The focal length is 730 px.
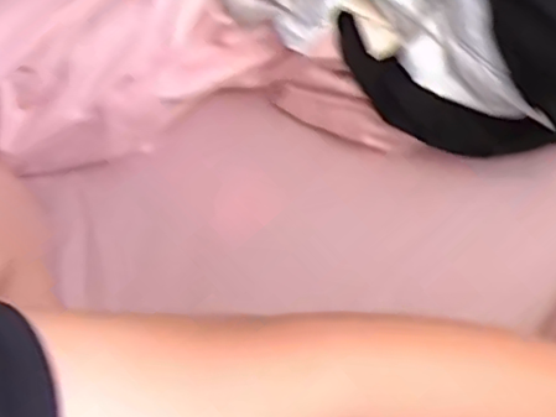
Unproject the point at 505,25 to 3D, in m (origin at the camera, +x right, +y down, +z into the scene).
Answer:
(0.189, -0.151, 0.590)

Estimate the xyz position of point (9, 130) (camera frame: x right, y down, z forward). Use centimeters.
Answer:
(-23.4, -6.9, 69.1)

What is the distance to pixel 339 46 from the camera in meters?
0.673

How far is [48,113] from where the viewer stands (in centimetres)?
68.3

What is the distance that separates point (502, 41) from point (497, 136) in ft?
0.330

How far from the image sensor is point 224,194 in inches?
28.97

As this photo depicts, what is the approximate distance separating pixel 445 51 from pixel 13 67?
368 mm

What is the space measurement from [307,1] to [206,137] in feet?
0.587

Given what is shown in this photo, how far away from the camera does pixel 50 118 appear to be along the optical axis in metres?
0.684

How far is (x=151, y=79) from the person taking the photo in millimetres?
698

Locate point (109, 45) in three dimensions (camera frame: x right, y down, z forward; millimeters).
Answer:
(-143, -142, 670)

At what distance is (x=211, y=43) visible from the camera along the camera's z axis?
0.684m

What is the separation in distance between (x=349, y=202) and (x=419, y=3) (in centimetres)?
19.7

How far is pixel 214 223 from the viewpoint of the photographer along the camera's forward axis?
72.9cm

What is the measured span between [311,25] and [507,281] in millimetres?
289

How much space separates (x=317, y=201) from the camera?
718mm

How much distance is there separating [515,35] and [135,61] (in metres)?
0.333

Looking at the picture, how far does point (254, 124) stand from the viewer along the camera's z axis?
75.3 cm
